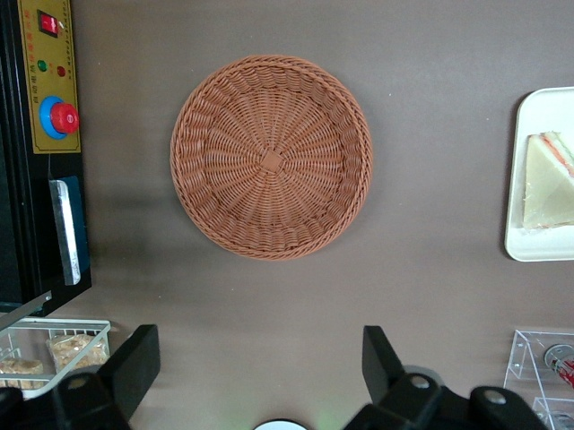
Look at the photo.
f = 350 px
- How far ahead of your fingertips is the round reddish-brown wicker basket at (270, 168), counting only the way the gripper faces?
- Close to 39.6 centimeters.
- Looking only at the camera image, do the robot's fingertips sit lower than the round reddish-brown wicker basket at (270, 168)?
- Yes.
